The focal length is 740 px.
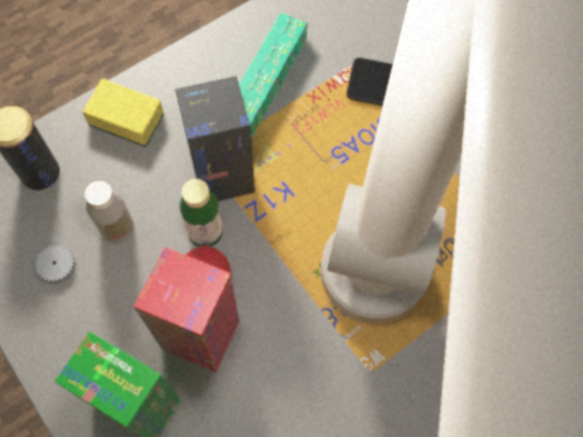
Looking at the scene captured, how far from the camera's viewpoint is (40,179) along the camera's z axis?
95.3cm

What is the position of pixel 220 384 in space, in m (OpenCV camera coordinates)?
(-0.085, 0.199, 0.889)

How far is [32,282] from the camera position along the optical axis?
934mm

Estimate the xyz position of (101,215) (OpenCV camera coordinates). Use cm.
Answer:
(-22.5, -0.4, 87.7)

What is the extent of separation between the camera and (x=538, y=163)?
0.679 ft

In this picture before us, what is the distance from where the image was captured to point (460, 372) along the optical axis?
0.212 meters

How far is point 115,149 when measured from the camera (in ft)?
3.307

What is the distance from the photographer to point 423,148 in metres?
0.595

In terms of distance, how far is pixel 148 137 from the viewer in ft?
3.283

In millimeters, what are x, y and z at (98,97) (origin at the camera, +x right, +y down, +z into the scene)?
(-260, -164, 996)

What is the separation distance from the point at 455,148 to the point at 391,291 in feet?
1.085

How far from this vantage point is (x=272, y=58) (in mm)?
1023

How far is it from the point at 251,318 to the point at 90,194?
247 millimetres

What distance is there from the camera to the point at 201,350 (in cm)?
79.6
